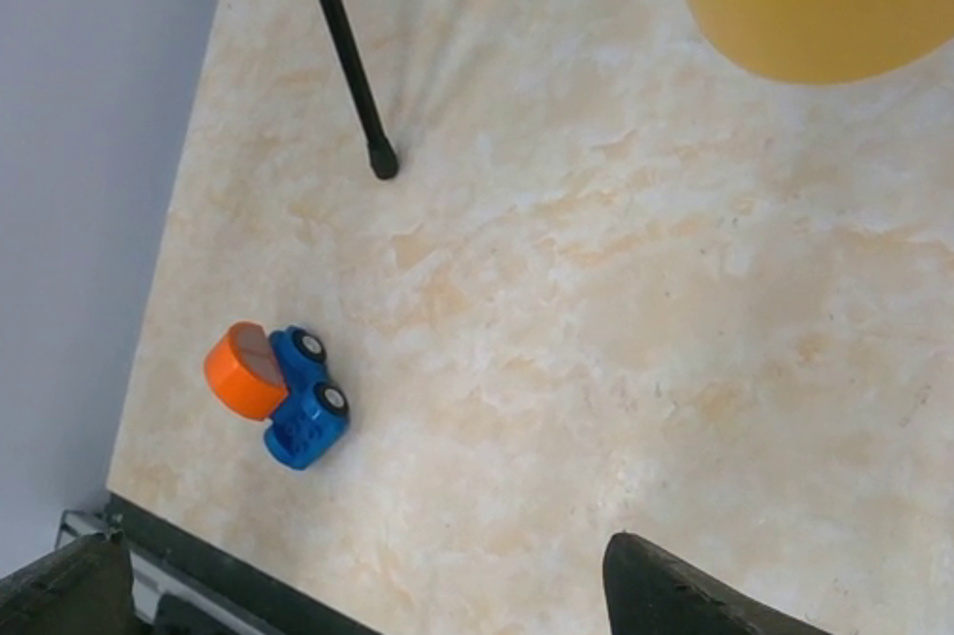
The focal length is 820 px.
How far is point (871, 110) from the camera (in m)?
0.355
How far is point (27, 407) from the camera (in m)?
0.769
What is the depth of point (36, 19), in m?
0.706
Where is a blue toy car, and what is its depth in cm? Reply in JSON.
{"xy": [272, 384], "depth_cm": 53.4}
